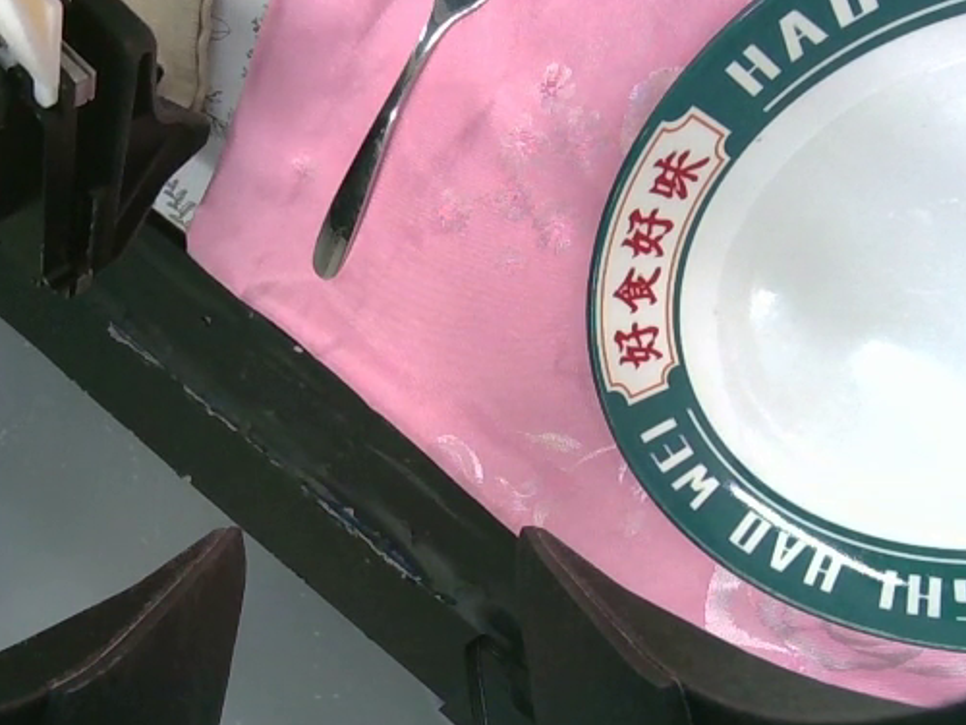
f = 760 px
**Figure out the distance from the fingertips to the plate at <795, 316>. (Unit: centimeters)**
around 15.7 centimeters

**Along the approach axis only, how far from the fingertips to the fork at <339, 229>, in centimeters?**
around 17.1 centimeters

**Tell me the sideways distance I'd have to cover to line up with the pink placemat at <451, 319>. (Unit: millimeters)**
26 millimeters to the right

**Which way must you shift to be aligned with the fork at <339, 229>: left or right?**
left

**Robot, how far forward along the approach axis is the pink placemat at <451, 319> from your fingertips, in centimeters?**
around 13.9 centimeters

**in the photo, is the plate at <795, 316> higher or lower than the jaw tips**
higher

